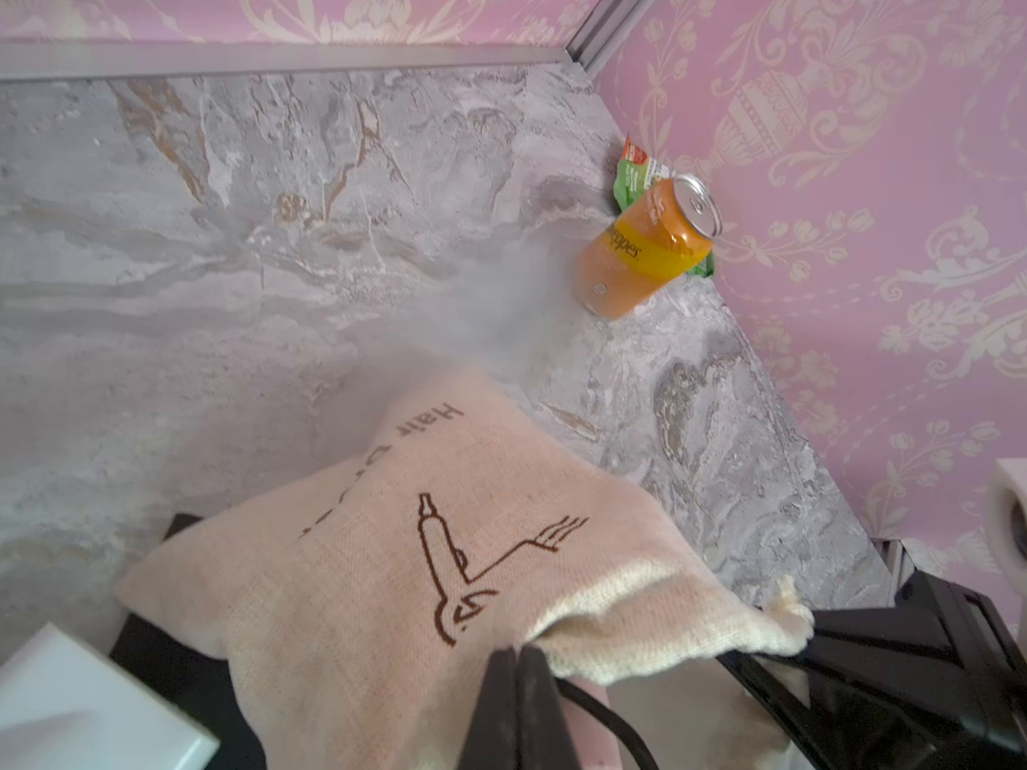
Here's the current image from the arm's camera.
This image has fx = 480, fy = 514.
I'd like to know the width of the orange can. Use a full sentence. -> Side to side, the width of the orange can is about 6.2cm.
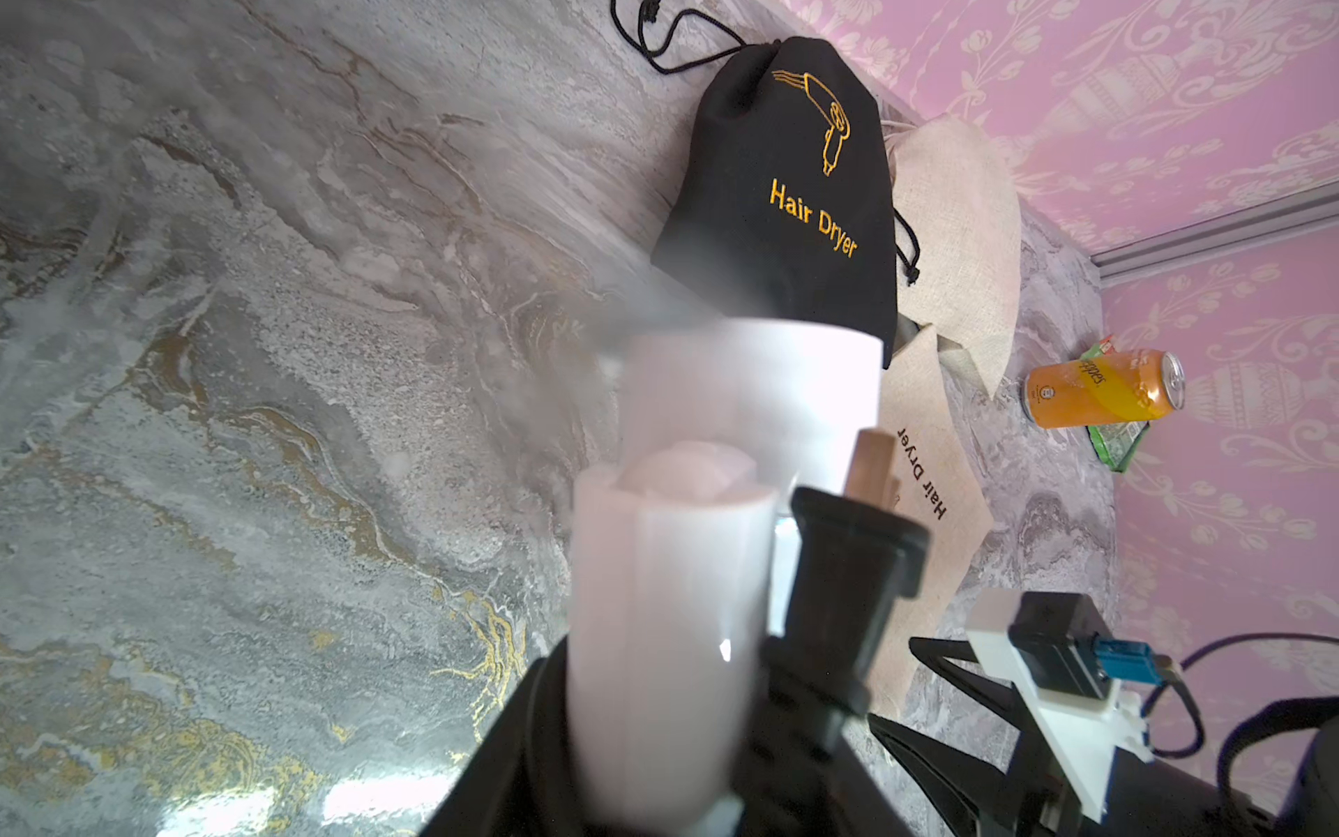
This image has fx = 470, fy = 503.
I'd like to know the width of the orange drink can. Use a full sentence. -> Side to side, the width of the orange drink can is about 6.4cm.
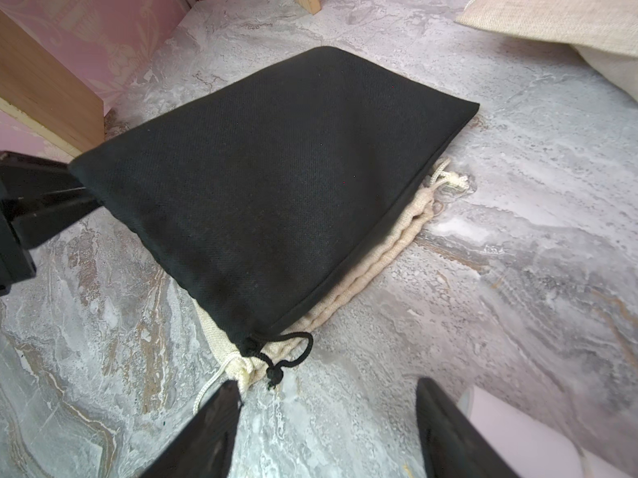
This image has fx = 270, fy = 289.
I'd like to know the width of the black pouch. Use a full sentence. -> Side to side, the width of the black pouch is about 16.2cm.
